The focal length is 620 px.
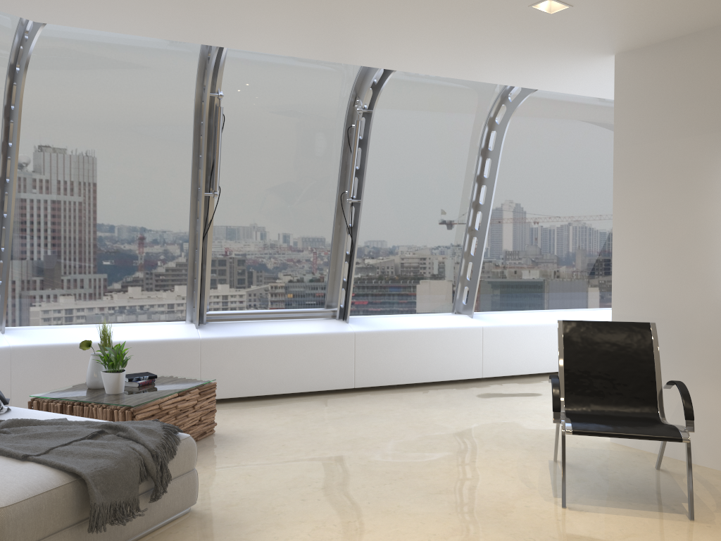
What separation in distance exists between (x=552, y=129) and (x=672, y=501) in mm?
4617

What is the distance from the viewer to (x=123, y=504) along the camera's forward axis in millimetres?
2800

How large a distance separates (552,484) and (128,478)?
2.45 m

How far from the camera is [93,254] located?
5.71 m

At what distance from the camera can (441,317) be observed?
7.05 metres

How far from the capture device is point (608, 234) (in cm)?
794

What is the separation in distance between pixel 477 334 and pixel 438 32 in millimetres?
3661

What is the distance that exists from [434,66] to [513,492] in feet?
10.5

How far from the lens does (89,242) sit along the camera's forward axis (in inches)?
223

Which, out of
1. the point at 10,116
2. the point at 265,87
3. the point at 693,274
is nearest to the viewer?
the point at 693,274

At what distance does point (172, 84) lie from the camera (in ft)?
18.0

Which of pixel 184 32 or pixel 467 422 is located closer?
pixel 184 32

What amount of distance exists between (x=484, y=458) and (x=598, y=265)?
456 cm

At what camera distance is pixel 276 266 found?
640cm

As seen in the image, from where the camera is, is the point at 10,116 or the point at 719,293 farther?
the point at 10,116

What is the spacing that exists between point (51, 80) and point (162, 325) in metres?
2.33

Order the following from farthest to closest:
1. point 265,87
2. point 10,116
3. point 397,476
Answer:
point 265,87 → point 10,116 → point 397,476

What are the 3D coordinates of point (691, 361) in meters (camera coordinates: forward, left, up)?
(4.22, -2.24, -0.62)

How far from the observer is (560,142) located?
723cm

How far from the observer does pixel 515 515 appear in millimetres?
3331

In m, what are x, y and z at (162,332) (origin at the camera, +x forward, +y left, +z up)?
(5.79, 1.83, -0.57)

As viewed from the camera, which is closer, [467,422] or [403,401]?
[467,422]

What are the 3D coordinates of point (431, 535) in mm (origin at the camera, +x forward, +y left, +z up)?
(3094, -354, -1310)
